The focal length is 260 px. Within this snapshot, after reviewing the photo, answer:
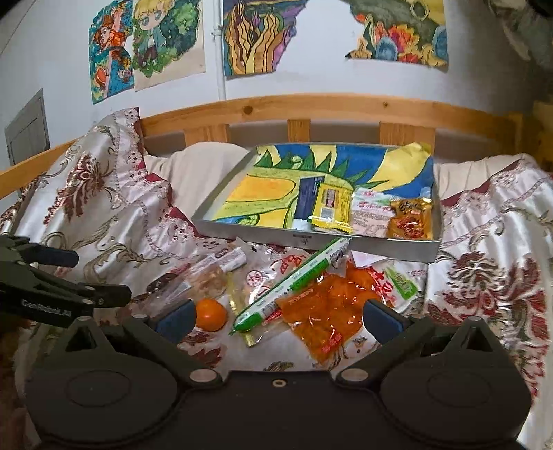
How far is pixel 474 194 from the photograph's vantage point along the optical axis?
11.95 inches

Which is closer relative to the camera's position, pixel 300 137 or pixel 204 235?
pixel 204 235

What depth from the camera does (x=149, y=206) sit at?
0.389m

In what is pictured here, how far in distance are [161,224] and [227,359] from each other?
0.282 m

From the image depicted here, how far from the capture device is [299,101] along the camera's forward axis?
0.466 m

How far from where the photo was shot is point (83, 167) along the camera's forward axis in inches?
13.96

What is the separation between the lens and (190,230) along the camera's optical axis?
16.38 inches

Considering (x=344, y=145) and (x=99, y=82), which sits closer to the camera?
(x=344, y=145)

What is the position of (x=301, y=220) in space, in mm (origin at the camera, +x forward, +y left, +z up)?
(357, -30, 25)

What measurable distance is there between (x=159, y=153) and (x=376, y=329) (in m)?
0.686

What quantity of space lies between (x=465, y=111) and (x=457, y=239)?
1.013 feet

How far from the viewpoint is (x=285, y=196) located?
43.1cm

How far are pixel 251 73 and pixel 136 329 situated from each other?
0.609 metres

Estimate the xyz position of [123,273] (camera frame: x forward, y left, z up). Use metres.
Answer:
(0.320, 0.223, -0.049)

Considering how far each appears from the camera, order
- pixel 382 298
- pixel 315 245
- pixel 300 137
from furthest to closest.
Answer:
pixel 300 137 > pixel 315 245 > pixel 382 298

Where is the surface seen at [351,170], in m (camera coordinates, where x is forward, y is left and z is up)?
(0.449, -0.130, 0.125)

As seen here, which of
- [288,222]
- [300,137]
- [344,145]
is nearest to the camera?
[288,222]

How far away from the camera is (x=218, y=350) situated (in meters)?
0.221

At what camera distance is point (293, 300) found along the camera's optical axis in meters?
0.220

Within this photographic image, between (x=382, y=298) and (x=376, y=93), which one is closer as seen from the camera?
(x=382, y=298)

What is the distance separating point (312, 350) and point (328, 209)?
0.194m

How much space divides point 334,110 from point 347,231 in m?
0.283

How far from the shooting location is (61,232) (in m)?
0.280
